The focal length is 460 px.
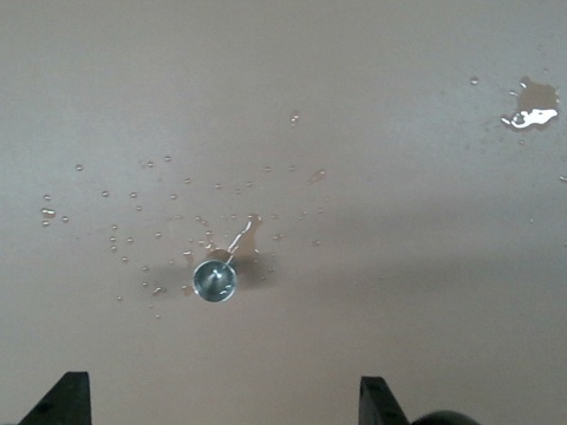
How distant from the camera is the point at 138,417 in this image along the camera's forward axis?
0.618 m

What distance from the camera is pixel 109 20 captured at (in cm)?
58.3

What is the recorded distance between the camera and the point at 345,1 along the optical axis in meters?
0.608

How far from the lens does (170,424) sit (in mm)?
623

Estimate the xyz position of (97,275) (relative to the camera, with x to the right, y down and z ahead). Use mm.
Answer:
(-252, 86, 602)

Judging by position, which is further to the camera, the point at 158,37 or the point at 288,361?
the point at 288,361

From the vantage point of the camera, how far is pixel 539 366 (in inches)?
26.13

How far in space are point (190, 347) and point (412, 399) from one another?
32.2 cm

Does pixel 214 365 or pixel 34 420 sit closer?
pixel 34 420

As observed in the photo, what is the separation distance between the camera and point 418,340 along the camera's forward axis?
2.119ft

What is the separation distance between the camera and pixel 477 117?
0.634 meters

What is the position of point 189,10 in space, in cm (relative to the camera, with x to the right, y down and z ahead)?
(-12.2, -26.2, 59.2)

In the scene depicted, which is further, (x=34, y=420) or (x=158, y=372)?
(x=158, y=372)

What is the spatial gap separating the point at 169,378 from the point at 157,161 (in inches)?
11.77

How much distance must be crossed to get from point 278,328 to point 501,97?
43.4cm

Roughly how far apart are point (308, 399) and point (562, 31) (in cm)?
60.5

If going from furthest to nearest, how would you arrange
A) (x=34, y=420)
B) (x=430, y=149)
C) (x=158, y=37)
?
(x=430, y=149) > (x=158, y=37) > (x=34, y=420)

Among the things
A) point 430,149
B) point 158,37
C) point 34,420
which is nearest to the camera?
point 34,420

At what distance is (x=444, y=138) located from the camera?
2.073ft

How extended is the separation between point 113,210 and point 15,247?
142mm

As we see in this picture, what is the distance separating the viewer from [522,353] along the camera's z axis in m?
0.660

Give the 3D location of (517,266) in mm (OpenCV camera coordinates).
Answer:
(324, 75, 652)

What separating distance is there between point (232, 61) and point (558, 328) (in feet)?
1.916
